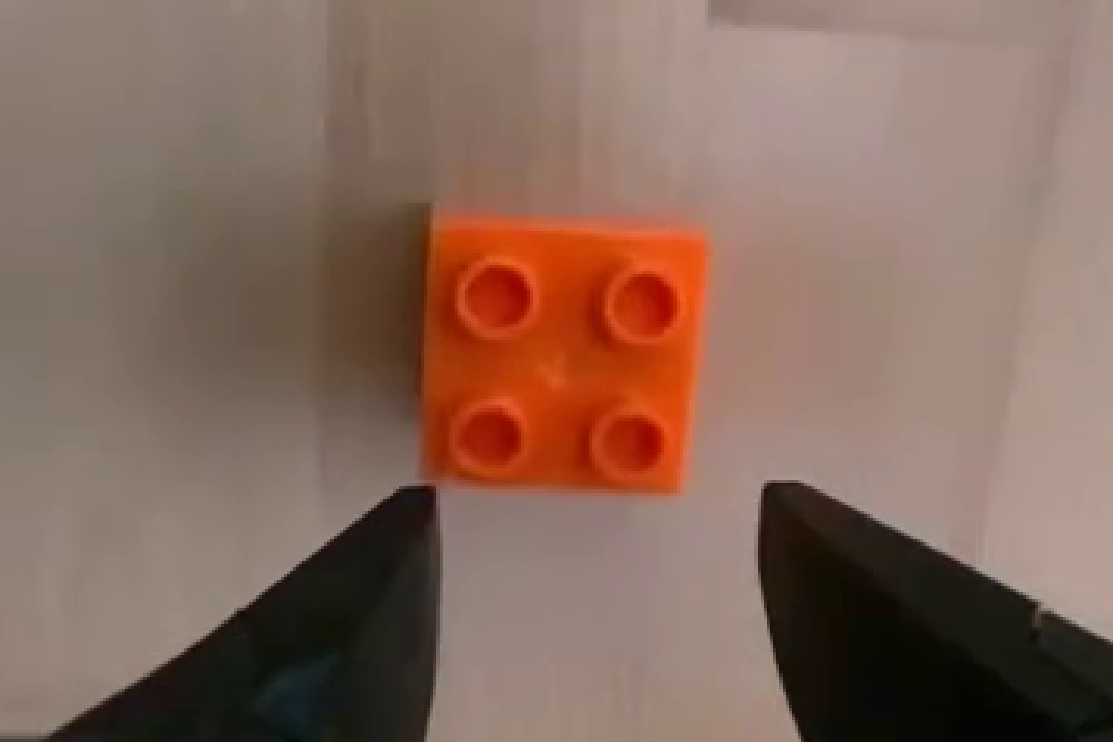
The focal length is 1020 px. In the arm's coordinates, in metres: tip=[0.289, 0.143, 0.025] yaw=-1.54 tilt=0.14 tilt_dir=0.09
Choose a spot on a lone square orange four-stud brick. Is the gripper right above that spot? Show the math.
Lone square orange four-stud brick: at (562, 356)
Going straight down, the gripper lands at: (587, 520)
Gap right in the image ≈ -0.002 m
Gap up in the image ≈ 0.020 m
Image right, in the arm's axes = (cos(yaw), sin(yaw)) = (cos(-1.54), sin(-1.54)) = (0.031, -1.000)
Image up, in the arm's axes = (-sin(yaw), cos(yaw)) = (1.000, 0.031)
Move = gap right × image right + gap up × image up = -0.002 × (0.031, -1.000) + 0.020 × (1.000, 0.031) = (0.020, 0.003) m
New position = tip + move = (0.289, 0.143) + (0.020, 0.003) = (0.309, 0.146) m
Distance to move = √(0.020² + 0.003²) = 0.02022 m
Lined up (within 0.02 m)? 0.02022 ≥ 0.02, so no
